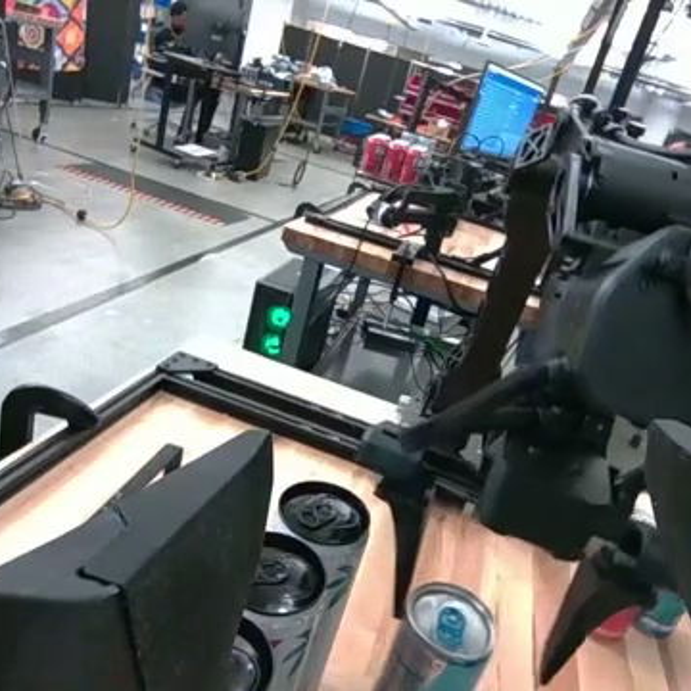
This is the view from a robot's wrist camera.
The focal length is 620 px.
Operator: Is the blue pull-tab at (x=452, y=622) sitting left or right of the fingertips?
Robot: Right.
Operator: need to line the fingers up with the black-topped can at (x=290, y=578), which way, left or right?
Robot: Left.
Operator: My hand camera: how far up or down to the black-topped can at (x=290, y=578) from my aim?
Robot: Down: 15.6 cm.
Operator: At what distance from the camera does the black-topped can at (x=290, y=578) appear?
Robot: Approximately 30.8 cm.
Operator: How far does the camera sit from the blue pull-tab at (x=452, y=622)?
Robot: Approximately 33.6 cm.
